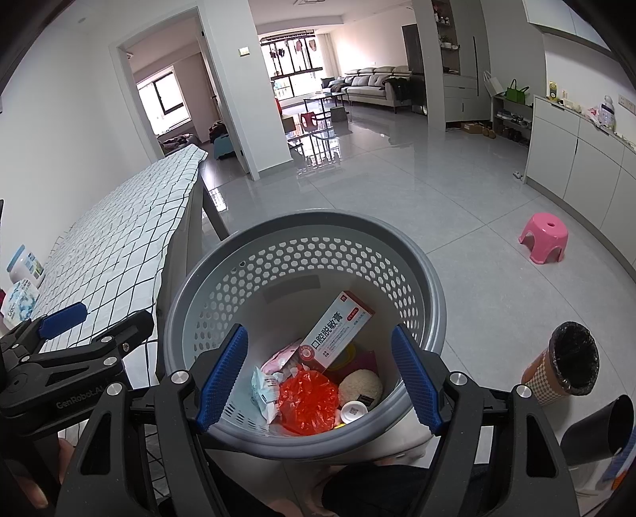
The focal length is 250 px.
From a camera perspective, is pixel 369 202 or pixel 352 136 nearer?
pixel 369 202

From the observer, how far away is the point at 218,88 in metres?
1.670

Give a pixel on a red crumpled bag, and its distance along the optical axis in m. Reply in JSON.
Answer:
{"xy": [308, 400], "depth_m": 0.273}

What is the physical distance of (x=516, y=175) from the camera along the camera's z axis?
152.5 cm

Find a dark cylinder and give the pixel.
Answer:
(600,429)

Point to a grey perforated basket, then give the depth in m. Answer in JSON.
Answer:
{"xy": [301, 254], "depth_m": 0.326}

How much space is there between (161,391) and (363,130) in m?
3.473

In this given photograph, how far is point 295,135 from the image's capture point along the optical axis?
2.995m

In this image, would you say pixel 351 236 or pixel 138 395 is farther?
pixel 351 236

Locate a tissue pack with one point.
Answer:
(20, 298)

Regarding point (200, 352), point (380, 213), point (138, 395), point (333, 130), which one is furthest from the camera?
point (333, 130)

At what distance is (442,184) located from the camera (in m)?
1.594

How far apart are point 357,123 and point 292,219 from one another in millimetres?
3664

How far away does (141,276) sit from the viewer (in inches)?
9.33

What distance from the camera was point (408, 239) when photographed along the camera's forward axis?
0.745 ft

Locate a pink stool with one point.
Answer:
[545, 236]

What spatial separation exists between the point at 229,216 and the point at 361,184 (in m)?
1.050

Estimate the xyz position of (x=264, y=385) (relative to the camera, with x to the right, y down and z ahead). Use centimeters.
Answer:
(-6.9, 14.2, 27.8)

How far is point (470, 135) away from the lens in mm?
2335

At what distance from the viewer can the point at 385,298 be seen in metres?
0.292

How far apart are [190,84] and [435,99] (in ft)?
16.175

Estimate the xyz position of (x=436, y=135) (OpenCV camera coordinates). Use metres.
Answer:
(1.445, -1.681, 2.413)

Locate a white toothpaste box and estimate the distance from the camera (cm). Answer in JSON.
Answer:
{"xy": [338, 327], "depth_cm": 32.0}
